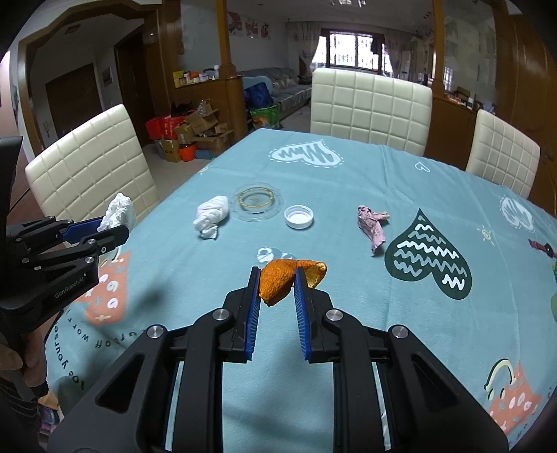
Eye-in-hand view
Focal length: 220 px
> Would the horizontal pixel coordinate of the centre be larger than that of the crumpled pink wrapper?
no
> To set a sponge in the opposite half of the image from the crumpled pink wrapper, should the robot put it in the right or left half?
left
